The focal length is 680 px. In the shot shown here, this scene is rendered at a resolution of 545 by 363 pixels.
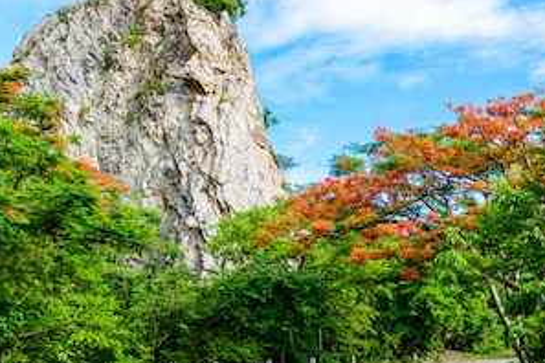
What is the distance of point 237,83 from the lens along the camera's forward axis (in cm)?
5402

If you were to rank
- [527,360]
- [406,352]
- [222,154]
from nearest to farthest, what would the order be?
[527,360], [406,352], [222,154]

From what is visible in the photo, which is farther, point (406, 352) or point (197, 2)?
point (197, 2)

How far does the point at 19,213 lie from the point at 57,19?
145 ft

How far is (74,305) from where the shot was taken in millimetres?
27601

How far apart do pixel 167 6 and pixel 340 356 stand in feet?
102

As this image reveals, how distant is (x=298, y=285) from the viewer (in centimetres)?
3193

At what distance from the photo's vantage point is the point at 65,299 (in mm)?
27093

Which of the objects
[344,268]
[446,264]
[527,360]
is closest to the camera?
[446,264]

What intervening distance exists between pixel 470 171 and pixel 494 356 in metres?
32.7

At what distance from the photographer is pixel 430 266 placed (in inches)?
868

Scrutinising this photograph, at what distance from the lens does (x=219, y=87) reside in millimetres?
52079

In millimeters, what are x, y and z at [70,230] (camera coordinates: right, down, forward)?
(-4817, 1239, 17455)

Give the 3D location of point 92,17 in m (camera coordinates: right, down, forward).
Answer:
(-13.10, -12.06, 55.51)

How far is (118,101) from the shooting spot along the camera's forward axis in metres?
52.0

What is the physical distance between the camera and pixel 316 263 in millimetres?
31584

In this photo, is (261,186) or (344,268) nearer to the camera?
(344,268)

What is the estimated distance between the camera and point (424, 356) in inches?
1661

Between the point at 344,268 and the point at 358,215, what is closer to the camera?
the point at 358,215

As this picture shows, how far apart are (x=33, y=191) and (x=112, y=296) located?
1549 cm

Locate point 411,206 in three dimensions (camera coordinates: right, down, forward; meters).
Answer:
(4.32, 0.75, 20.74)

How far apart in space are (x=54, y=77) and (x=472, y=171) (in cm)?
4120

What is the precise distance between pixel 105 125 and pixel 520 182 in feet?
134
